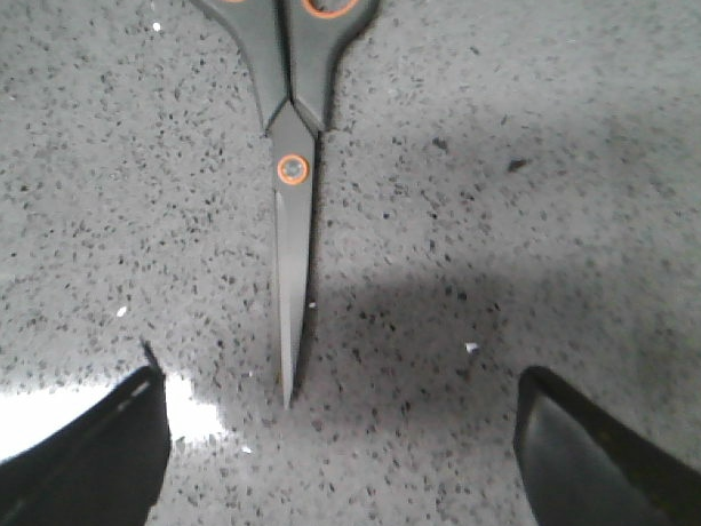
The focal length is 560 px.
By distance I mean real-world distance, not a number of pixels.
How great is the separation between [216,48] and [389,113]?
6.8cm

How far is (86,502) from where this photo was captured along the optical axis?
7.8 centimetres

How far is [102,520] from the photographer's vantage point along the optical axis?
82mm

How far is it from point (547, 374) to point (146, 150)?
15.8 cm

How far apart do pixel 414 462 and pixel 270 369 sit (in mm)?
60

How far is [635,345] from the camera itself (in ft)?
0.675

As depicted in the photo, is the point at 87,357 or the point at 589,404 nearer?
the point at 589,404

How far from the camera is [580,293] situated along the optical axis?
0.206m

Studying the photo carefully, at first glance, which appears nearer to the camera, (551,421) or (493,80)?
(551,421)

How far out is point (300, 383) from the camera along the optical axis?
19.9 cm

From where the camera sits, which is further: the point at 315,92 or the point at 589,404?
the point at 315,92

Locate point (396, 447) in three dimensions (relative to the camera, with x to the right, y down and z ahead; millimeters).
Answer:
(16, 65, 199)

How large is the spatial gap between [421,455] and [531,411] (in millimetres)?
104

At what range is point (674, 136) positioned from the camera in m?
0.212

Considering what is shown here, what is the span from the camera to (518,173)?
0.207 meters

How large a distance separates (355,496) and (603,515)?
132mm

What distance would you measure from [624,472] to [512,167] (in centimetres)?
14.9

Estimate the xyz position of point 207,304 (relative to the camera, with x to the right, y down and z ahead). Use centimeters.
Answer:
(-5.1, 1.5, 19.9)

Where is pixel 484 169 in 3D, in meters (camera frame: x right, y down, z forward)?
(0.050, -0.035, 0.207)

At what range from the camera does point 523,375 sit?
110 millimetres

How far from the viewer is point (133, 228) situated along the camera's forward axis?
199 mm
